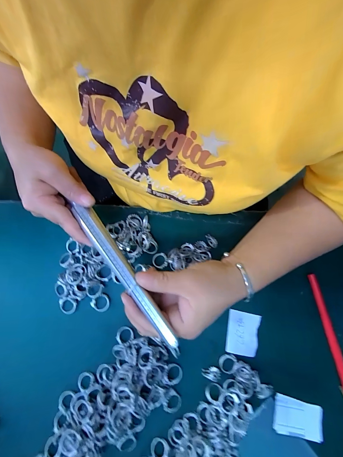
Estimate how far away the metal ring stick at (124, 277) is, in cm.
23.0
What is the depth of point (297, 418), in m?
0.261
